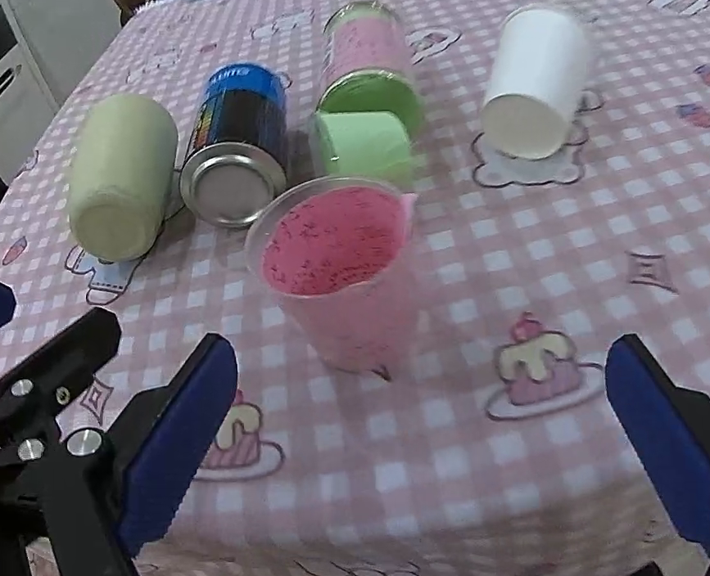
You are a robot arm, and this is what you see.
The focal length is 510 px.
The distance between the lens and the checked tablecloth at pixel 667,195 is 10 inches.
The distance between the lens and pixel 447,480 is 7 inches.
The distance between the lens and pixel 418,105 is 11 inches.
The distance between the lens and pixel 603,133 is 11 inches.
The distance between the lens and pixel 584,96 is 12 inches.
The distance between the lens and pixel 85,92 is 22 inches.
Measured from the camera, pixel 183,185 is 11 inches away.
